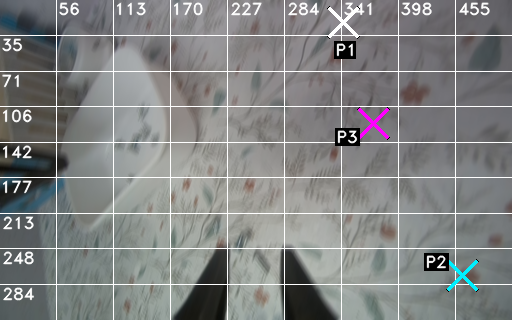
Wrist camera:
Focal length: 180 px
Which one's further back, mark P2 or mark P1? mark P1
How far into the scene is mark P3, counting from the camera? 0.168m.
